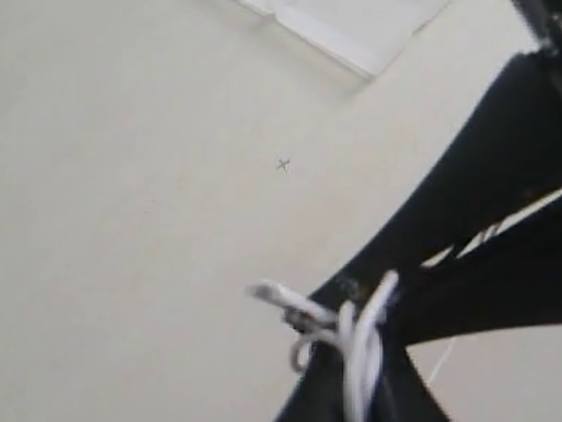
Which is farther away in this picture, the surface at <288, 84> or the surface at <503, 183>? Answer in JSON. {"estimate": "surface at <288, 84>"}
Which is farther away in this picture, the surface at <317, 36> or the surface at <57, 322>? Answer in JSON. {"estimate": "surface at <317, 36>"}
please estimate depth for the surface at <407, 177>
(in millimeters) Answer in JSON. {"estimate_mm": 440}
